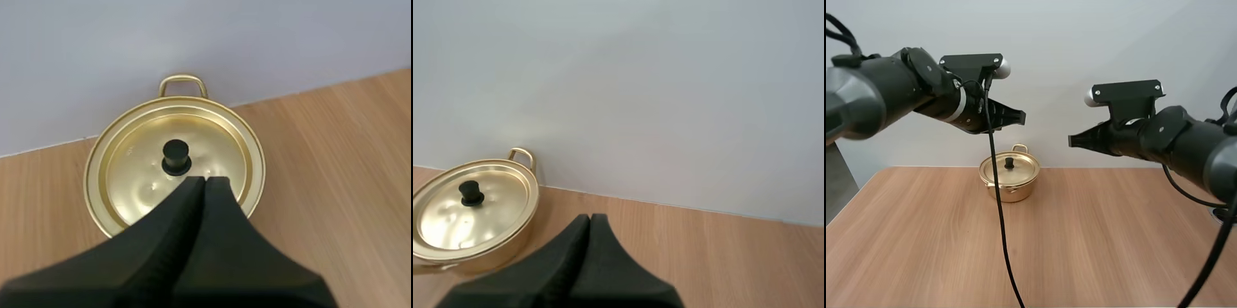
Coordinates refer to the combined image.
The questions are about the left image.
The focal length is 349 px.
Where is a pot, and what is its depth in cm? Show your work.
Location: (175, 169)
Edge pixels: (87, 163), (258, 138)
Apparent size = sqrt((258 - 87)^2 + (163 - 138)^2) = 173 px
Physical size ≈ 16.8 cm
Distance = focal length * physical size / apparent size = 349 * 16.8 / 173 = 33.9 cm
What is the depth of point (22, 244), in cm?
34.8
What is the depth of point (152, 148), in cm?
34.5
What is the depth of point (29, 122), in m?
0.379
